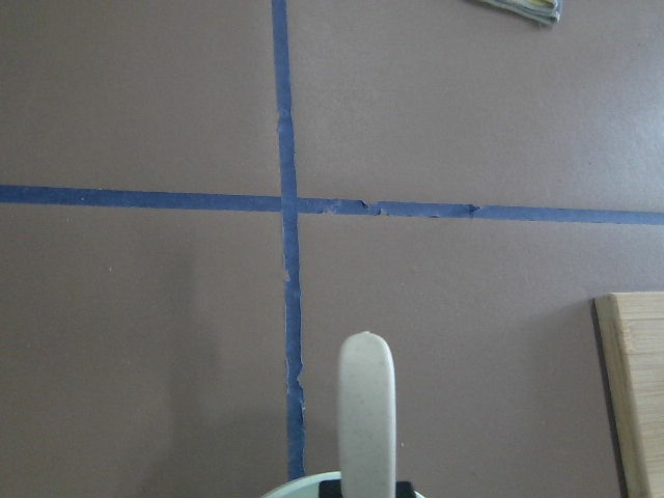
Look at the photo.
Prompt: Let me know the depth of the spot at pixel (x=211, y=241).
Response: It's 28 centimetres away.

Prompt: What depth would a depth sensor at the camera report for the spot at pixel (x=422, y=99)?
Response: It's about 35 centimetres away.

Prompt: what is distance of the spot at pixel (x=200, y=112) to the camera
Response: 30 centimetres, roughly.

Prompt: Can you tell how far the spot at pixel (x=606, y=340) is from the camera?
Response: The spot at pixel (x=606, y=340) sits about 33 centimetres away.

